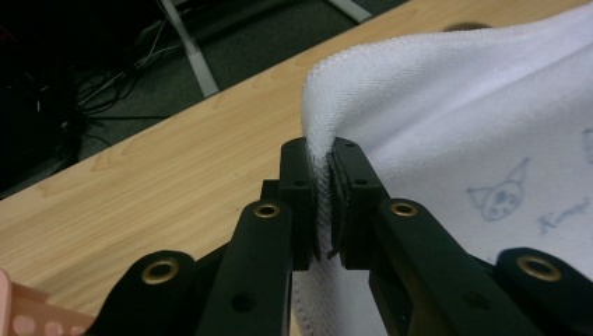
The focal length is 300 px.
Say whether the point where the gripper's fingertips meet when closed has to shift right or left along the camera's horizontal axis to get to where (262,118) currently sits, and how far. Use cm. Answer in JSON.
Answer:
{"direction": "left", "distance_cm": 4.0}

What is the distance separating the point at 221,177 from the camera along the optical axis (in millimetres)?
239

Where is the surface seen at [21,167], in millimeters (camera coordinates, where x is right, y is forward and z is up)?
(-1113, 1219, 4)

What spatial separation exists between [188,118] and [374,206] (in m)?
0.246

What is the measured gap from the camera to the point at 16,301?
0.130 m

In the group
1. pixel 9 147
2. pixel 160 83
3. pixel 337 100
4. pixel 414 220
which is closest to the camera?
pixel 414 220

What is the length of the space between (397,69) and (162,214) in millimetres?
193

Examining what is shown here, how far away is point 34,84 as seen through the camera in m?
1.251

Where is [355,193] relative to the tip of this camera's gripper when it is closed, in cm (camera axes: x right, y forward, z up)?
(0.5, -3.4, -0.5)

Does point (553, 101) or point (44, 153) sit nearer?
point (553, 101)

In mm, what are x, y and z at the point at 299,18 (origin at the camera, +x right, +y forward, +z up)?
(17, 1534, 757)

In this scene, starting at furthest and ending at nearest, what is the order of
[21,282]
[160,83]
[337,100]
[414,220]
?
1. [160,83]
2. [21,282]
3. [337,100]
4. [414,220]

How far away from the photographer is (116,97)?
4.766 feet

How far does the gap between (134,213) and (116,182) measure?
0.041 meters

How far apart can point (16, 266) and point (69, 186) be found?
2.72 inches

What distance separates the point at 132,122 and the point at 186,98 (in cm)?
26.0

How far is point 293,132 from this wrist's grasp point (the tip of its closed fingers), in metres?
0.145

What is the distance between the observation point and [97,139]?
1.309 metres

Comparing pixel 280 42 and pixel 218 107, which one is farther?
pixel 280 42

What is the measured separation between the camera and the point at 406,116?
0.125 meters

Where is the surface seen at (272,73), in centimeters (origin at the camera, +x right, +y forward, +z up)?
(-2.4, 29.9, 9.3)

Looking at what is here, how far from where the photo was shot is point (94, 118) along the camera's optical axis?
139.5 cm

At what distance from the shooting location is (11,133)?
3.703ft

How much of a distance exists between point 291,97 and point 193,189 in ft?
0.385

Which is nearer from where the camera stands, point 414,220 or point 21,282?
point 414,220

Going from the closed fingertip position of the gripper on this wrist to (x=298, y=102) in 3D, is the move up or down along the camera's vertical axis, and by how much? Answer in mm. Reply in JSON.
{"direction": "up", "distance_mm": 60}

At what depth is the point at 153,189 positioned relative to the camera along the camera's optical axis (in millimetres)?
244
